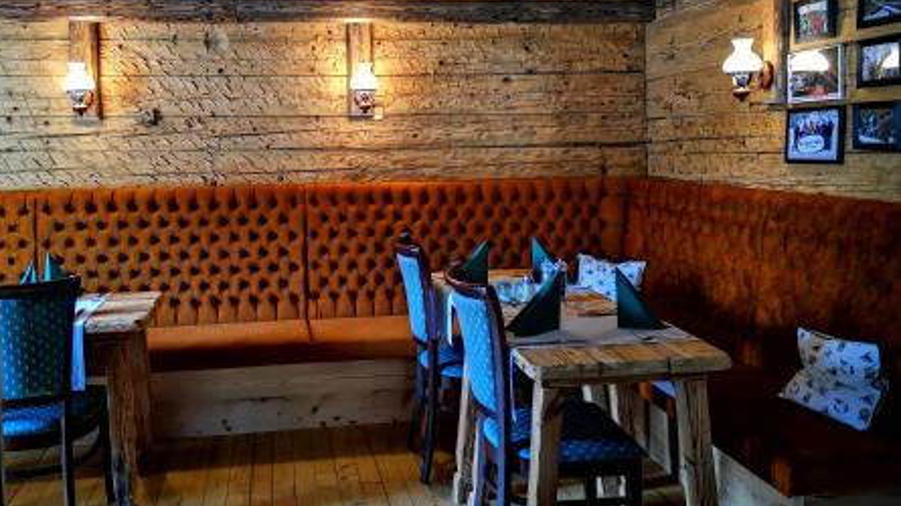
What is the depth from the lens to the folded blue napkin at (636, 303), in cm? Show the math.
Opposite edges: (616, 269), (659, 329)
True span across the line of sight ~ 27.0 cm
Apparent span = sqrt((659 - 616)**2 + (329 - 269)**2) = 74 px
Focal length ~ 820 px
Distance from the camera = focal length * true span / apparent span = 820 * 27.0 / 74 = 299.2 cm
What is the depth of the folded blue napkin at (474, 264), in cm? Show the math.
Opposite edges: (483, 240), (480, 283)
True span across the line of sight ~ 20.1 cm
Apparent span = sqrt((483 - 480)**2 + (283 - 240)**2) = 43 px
Distance from the camera = focal length * true span / apparent span = 820 * 20.1 / 43 = 383.3 cm
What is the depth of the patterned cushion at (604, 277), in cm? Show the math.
Opposite edges: (577, 274), (642, 282)
True span across the line of sight ~ 36.2 cm
Apparent span = sqrt((642 - 577)**2 + (282 - 274)**2) = 65 px
Distance from the camera = focal length * true span / apparent span = 820 * 36.2 / 65 = 456.7 cm
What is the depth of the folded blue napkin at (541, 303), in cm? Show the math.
Opposite edges: (563, 273), (510, 333)
True span across the line of sight ~ 29.1 cm
Apparent span = sqrt((563 - 510)**2 + (333 - 273)**2) = 80 px
Distance from the camera = focal length * true span / apparent span = 820 * 29.1 / 80 = 298.3 cm
